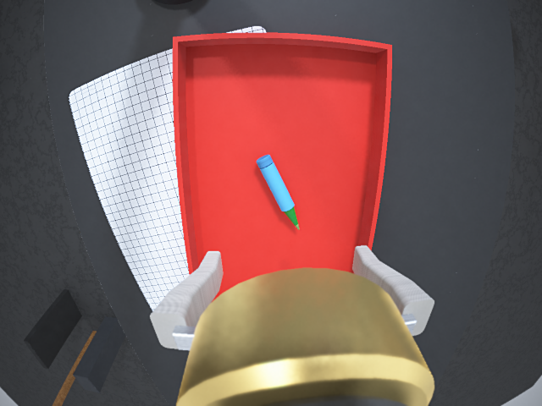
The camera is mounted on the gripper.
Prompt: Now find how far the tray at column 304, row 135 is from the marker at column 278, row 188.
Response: The distance of the marker at column 278, row 188 from the tray at column 304, row 135 is about 0.060 meters.

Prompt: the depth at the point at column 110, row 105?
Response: From where the picture was taken, the point at column 110, row 105 is about 0.260 meters away.

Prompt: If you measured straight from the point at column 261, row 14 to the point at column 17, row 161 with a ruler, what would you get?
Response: Between the point at column 261, row 14 and the point at column 17, row 161, the distance is 1.703 meters.

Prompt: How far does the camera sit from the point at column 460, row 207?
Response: The point at column 460, row 207 is at a depth of 0.320 meters.

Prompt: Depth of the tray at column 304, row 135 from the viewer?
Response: The depth of the tray at column 304, row 135 is 0.279 meters.

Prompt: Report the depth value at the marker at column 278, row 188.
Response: Along the camera's viewing axis, the marker at column 278, row 188 is 0.282 meters out.

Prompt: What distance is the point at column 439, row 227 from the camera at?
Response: The distance from the camera to the point at column 439, row 227 is 0.329 meters.

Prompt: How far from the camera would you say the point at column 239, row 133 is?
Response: Along the camera's viewing axis, the point at column 239, row 133 is 0.276 meters out.

